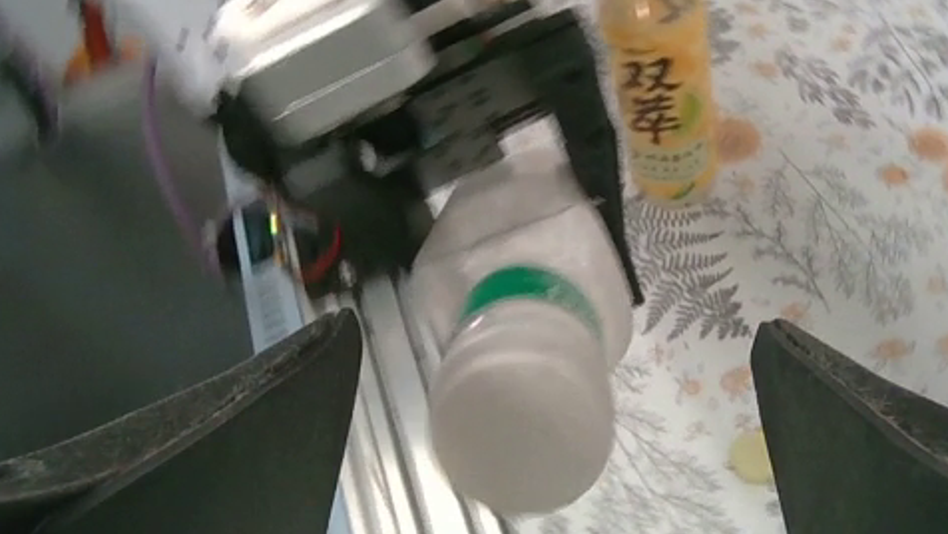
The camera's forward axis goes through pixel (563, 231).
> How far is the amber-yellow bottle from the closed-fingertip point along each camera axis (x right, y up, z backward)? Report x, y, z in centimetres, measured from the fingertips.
(5.1, 14.5, -27.7)
